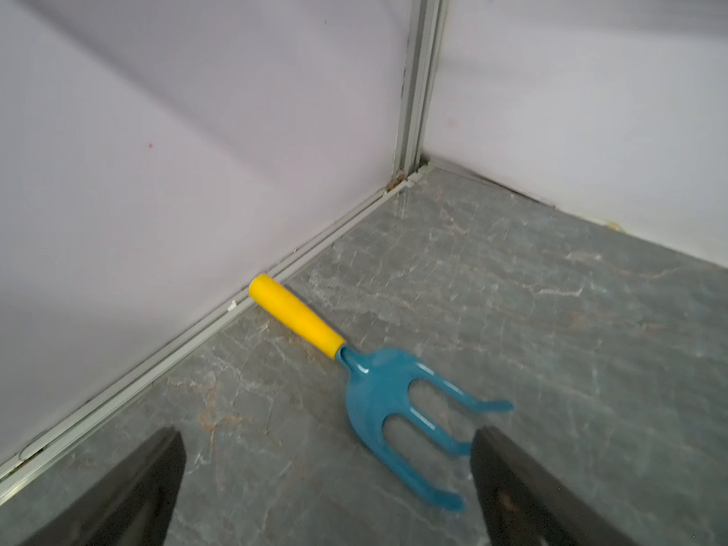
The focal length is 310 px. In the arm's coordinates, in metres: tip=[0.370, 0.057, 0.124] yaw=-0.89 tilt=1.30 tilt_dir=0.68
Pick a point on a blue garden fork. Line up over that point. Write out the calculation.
Blue garden fork: at (386, 370)
Spot straight below the gripper: (326, 526)
Offset right in the picture ≈ 0.046 m
Offset up in the picture ≈ 0.086 m
Picture right, in the arm's axes = (cos(yaw), sin(yaw)) = (cos(-0.89), sin(-0.89)) = (0.629, -0.777)
Picture up, in the arm's axes = (-sin(yaw), cos(yaw)) = (0.777, 0.629)
Move = offset right × picture right + offset up × picture up = 0.046 × (0.629, -0.777) + 0.086 × (0.777, 0.629) = (0.096, 0.018) m
Target = tip + move = (0.370, 0.057) + (0.096, 0.018) = (0.466, 0.075) m
Length of the move = √(0.096² + 0.018²) = 0.098 m
Lined up before the move (within 0.02 m)? 0.098 ≥ 0.02, so no
